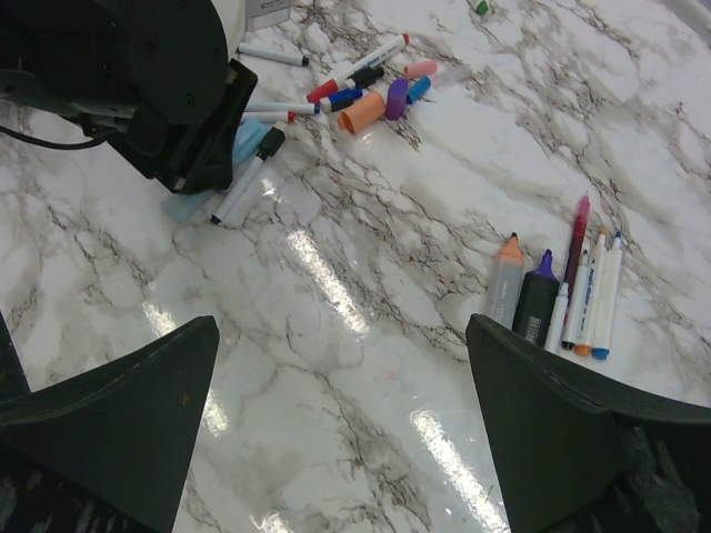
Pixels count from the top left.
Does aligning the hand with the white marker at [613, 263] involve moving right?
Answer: Yes.
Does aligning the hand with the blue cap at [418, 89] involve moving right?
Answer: Yes.
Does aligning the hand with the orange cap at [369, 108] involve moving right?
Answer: Yes.
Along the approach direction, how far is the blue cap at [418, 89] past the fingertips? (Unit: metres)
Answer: Around 0.314 m.
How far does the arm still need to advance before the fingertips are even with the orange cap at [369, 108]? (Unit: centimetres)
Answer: Around 28.5 cm.
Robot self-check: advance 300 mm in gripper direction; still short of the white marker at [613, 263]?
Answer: No.
